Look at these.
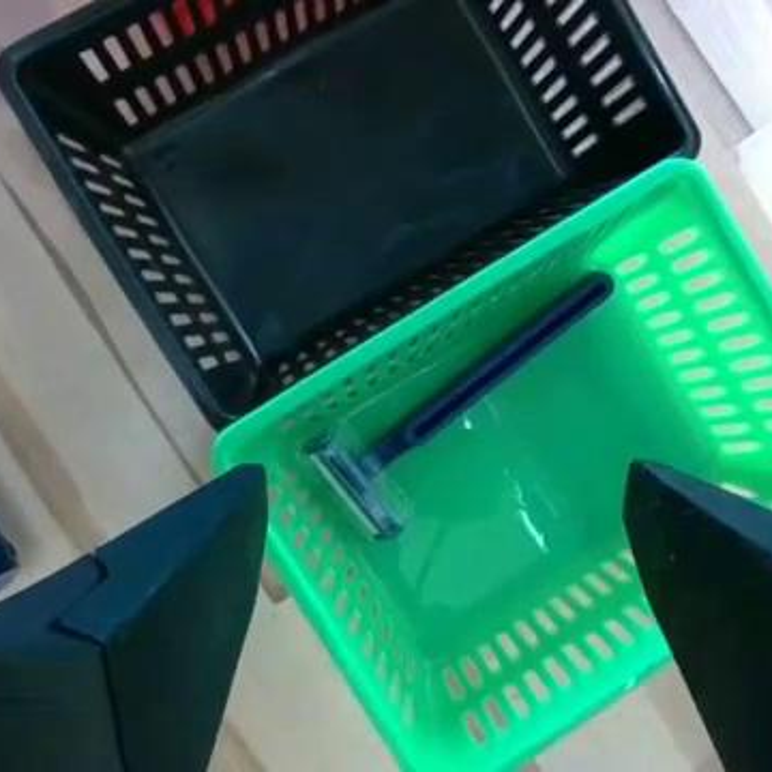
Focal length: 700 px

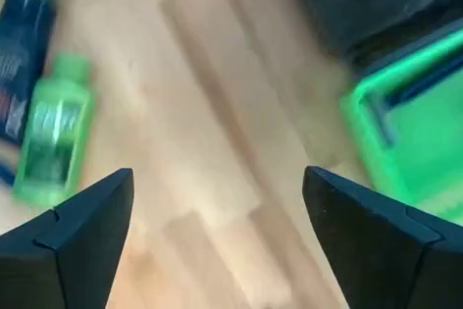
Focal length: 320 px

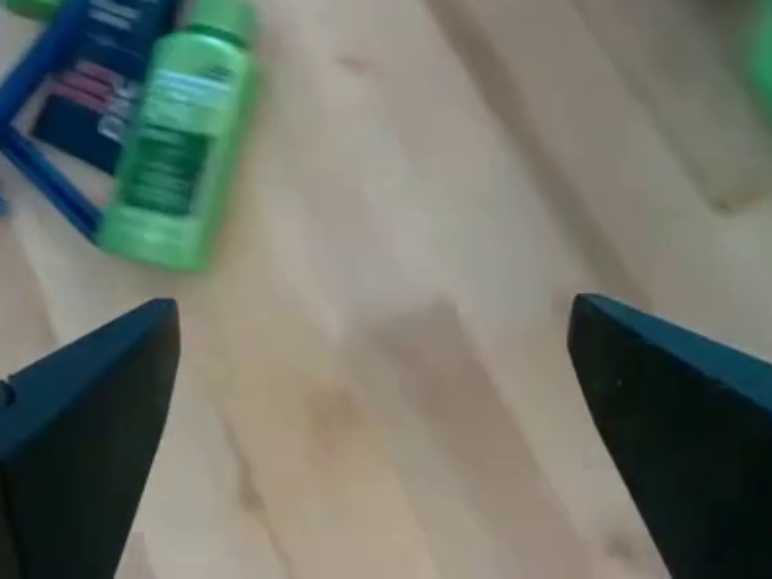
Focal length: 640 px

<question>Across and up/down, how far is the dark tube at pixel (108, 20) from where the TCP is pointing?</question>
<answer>Left: 9.3 cm; up: 4.5 cm</answer>
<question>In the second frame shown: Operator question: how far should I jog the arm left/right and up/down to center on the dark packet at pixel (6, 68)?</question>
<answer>Left: 13.1 cm; up: 2.4 cm</answer>
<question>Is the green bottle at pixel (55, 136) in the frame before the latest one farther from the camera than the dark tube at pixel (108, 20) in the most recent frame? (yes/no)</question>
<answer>No</answer>
